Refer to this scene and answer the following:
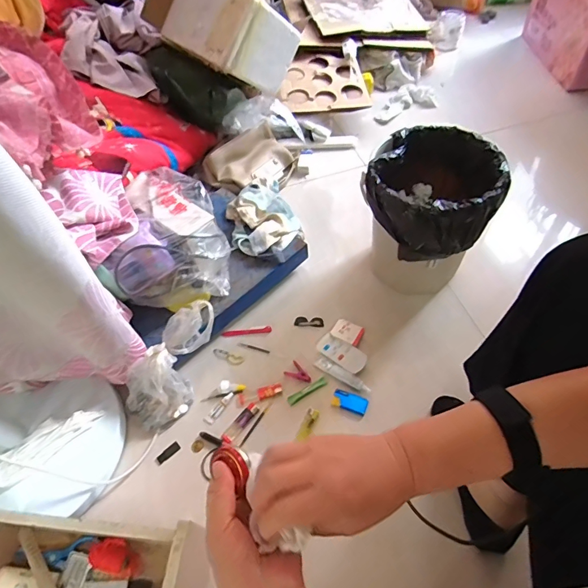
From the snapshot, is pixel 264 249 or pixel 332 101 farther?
pixel 332 101

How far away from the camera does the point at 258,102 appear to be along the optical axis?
114.4 centimetres

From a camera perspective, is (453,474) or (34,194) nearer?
(453,474)

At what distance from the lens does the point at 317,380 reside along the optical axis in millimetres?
804

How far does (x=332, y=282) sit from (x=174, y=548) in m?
0.594

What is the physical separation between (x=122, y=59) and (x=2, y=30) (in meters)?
0.406

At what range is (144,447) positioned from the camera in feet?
2.493

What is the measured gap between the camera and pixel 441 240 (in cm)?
73.3

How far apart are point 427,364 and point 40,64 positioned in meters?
0.903

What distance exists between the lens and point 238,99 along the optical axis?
111.8 cm

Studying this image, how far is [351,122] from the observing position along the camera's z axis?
1.270 m

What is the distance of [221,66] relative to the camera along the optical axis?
95.4 cm

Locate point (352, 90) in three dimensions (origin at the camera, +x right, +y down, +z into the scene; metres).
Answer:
(0.181, -0.631, 1.287)

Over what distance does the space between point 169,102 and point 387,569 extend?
3.864 ft

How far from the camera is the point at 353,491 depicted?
0.308 m

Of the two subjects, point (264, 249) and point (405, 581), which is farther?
point (264, 249)

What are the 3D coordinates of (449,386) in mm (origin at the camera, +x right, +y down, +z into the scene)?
(279, 166, 747)

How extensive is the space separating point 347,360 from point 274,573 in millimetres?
537

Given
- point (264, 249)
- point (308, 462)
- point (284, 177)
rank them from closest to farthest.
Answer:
point (308, 462), point (264, 249), point (284, 177)

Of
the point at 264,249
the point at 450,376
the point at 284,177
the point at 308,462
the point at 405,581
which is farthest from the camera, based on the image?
the point at 284,177

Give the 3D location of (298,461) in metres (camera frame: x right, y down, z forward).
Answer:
(0.004, 0.127, 0.315)

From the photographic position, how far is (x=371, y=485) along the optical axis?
0.315 metres

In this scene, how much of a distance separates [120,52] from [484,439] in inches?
49.78
